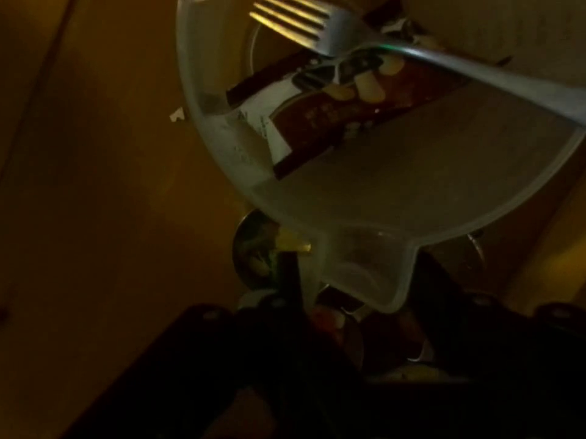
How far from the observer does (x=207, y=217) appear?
26.0 cm

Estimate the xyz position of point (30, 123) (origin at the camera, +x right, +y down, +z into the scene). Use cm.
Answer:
(-13.6, -5.0, 22.8)

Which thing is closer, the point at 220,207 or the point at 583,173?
the point at 220,207

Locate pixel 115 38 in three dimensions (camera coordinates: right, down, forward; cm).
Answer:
(-9.0, -9.2, 22.4)

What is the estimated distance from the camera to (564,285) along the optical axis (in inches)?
10.97

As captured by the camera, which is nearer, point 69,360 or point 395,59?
point 395,59

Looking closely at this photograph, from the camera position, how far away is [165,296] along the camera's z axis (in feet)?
0.89

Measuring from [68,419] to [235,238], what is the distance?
6.45 inches

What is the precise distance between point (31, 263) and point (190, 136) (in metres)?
0.12

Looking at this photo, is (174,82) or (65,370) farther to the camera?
(65,370)

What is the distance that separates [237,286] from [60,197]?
11.3 cm

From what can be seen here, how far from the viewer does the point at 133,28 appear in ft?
0.74

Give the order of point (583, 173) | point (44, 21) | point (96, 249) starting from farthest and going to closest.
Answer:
point (583, 173)
point (96, 249)
point (44, 21)

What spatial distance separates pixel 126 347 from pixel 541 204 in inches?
10.98

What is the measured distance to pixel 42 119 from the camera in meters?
0.23

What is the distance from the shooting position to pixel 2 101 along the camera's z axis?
223 millimetres

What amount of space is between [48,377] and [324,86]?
24.1 centimetres

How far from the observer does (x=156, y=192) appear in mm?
250

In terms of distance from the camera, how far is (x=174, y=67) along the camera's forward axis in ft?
0.77

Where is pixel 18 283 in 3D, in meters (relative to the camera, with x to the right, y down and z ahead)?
(-0.158, 0.037, 0.251)

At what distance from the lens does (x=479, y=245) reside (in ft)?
0.96

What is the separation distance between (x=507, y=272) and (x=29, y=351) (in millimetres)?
307

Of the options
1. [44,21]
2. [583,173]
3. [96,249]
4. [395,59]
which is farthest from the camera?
[583,173]
